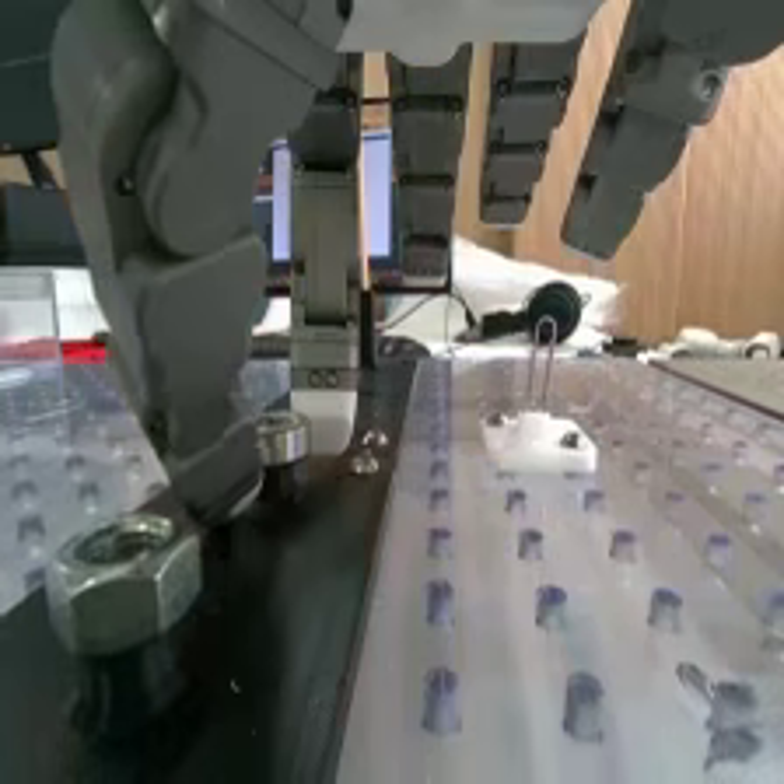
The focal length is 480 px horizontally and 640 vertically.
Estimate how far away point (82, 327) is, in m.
1.19
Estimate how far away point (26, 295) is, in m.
0.38
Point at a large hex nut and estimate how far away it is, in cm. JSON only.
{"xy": [113, 589], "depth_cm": 6.5}
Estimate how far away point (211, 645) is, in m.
0.08
